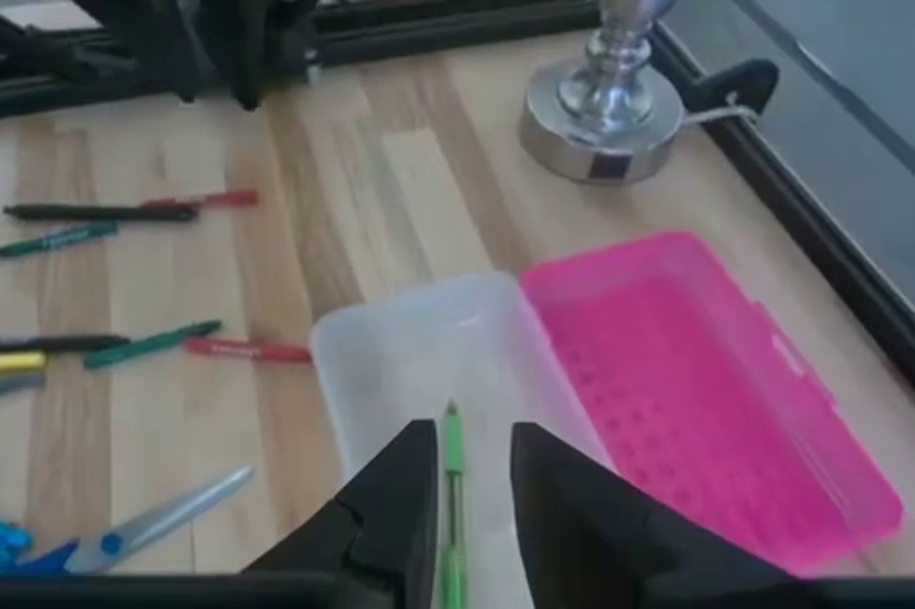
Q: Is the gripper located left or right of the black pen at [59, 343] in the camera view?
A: Right
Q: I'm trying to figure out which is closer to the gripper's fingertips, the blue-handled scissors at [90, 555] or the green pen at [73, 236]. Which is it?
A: The blue-handled scissors
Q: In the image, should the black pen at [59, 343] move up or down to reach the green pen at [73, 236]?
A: Up
